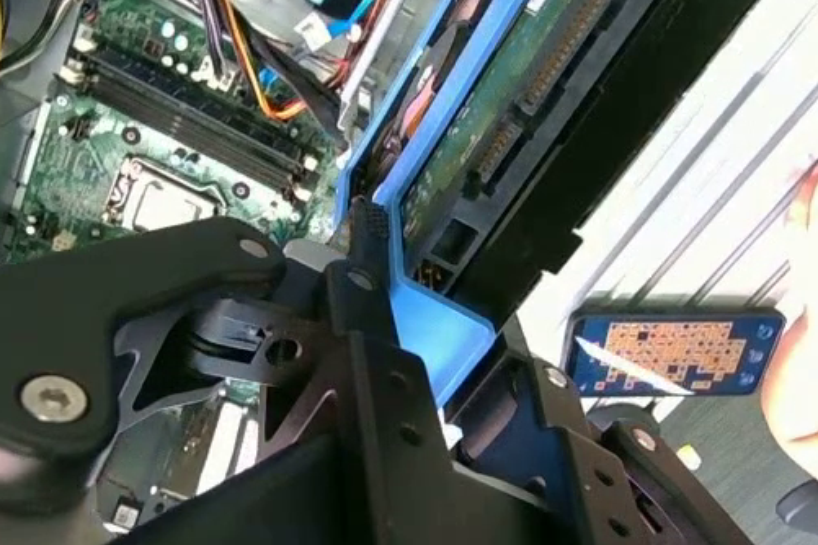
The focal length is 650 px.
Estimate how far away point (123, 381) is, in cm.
9.1
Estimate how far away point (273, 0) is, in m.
0.380
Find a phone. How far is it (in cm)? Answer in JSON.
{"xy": [647, 353], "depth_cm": 49.5}
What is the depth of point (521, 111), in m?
0.118
